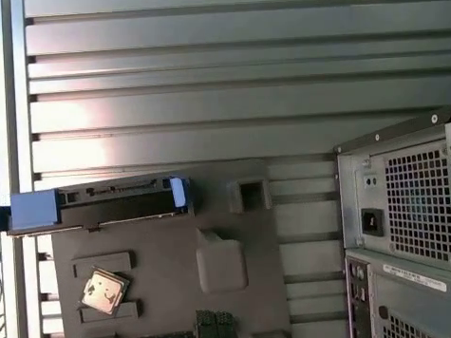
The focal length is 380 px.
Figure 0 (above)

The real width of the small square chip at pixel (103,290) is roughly 35 mm.
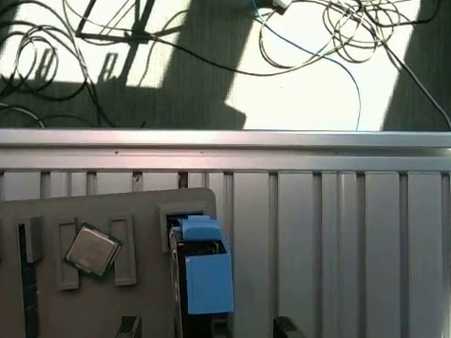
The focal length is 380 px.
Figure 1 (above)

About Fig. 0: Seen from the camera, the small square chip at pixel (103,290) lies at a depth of 350 mm.
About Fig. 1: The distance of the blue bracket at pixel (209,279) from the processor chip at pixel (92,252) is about 162 mm.
